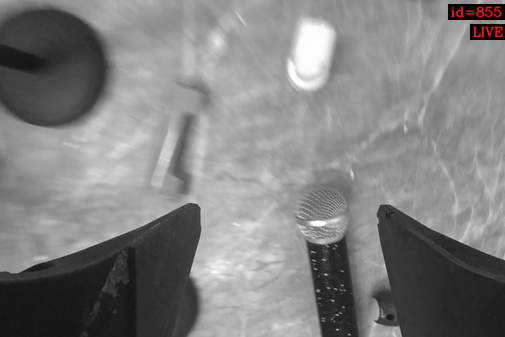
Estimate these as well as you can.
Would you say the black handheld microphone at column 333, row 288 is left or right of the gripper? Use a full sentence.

To bring the tool in line with the black handheld microphone at column 333, row 288, nudge it right.

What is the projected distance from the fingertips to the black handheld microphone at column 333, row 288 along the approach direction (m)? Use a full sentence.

The remaining forward travel before the fingers are even with the black handheld microphone at column 333, row 288 is 0.025 metres.

